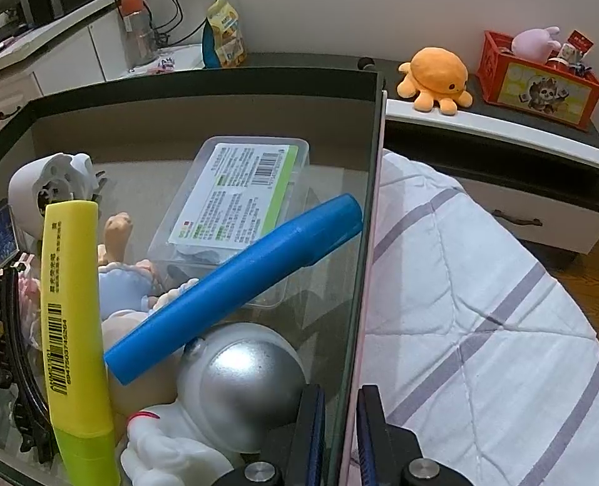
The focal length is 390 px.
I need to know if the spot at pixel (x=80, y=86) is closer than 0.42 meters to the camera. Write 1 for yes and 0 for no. 0
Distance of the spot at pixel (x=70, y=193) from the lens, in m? 0.203
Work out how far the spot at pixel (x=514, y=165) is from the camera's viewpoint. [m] 0.882
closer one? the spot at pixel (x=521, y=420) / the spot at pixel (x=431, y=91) spot at pixel (x=521, y=420)
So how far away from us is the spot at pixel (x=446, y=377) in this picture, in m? 0.142
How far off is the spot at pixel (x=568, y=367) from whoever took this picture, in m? 0.137
